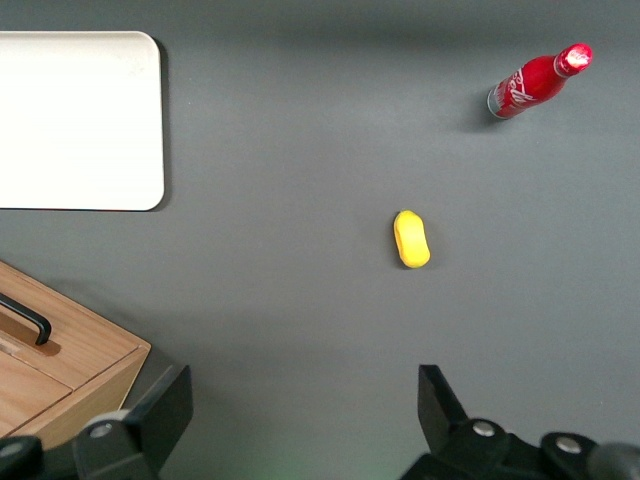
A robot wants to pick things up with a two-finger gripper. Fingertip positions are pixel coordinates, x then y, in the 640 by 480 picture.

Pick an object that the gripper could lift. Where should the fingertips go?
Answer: [[389, 243], [428, 234]]

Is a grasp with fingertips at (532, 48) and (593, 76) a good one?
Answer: Yes

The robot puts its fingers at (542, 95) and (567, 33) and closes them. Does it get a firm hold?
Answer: Yes

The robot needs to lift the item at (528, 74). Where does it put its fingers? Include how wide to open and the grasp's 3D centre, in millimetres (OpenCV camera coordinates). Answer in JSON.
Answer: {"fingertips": [[543, 50], [563, 93]], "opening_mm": 51, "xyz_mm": [250, -184, 416]}

